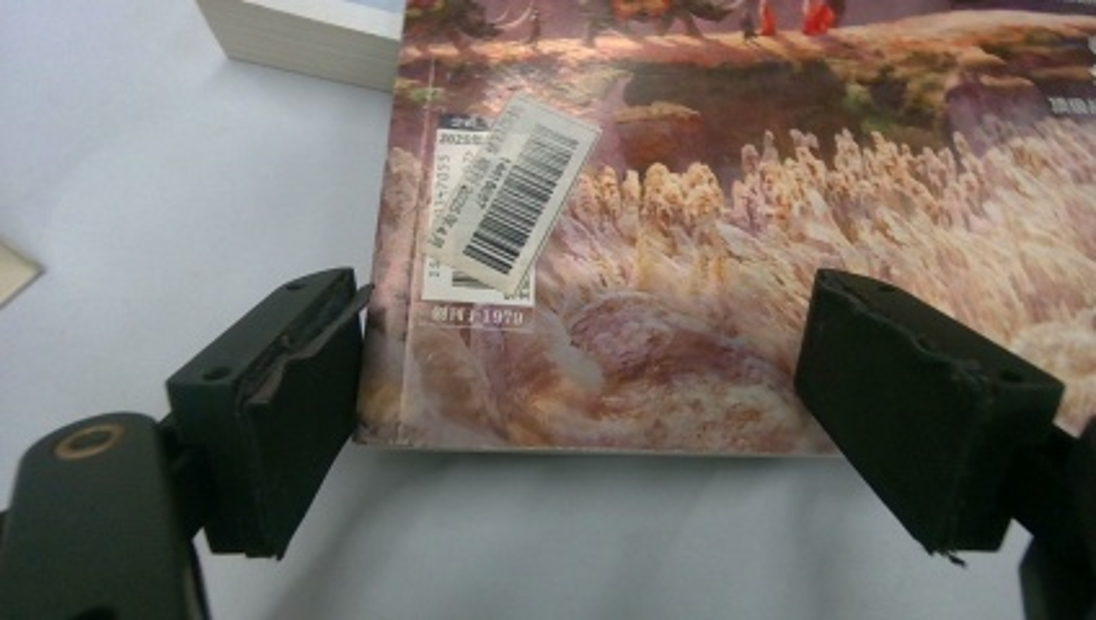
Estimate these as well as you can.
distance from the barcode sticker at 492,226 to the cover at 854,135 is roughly 3 in
